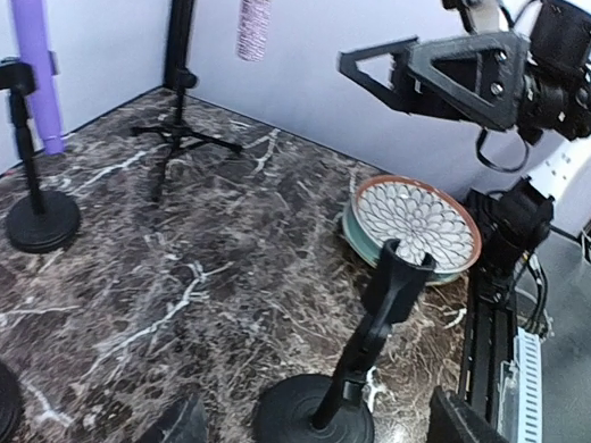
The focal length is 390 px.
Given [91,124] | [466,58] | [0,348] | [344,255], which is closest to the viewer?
[466,58]

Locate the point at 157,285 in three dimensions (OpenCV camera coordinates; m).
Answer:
(-0.159, 0.074, 0.428)

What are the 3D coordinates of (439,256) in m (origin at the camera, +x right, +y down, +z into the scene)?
(0.207, 0.051, 0.537)

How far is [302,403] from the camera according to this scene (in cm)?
34.5

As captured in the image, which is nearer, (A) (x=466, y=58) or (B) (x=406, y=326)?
(A) (x=466, y=58)

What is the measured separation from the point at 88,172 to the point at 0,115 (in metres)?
0.176

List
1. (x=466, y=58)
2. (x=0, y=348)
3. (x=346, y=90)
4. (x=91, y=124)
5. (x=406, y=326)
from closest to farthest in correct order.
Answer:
(x=466, y=58)
(x=0, y=348)
(x=406, y=326)
(x=91, y=124)
(x=346, y=90)

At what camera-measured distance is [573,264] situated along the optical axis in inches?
24.74

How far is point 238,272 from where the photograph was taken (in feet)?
1.540

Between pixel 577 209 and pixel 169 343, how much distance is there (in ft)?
2.599

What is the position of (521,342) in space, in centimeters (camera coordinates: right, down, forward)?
(31.0, 17.1, 46.1)

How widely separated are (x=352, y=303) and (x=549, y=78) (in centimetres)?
33.4

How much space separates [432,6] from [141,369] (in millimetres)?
701

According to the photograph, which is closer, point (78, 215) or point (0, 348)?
point (0, 348)

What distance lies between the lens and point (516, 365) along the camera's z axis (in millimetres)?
431

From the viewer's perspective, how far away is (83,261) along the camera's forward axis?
0.424 meters

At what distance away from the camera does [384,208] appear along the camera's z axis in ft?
1.953

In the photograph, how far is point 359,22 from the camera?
0.655 m

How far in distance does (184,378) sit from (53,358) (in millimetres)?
138

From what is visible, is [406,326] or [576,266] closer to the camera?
[406,326]

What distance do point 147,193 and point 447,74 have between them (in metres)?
0.446

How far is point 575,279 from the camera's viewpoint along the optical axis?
592 millimetres

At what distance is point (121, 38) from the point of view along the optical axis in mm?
647
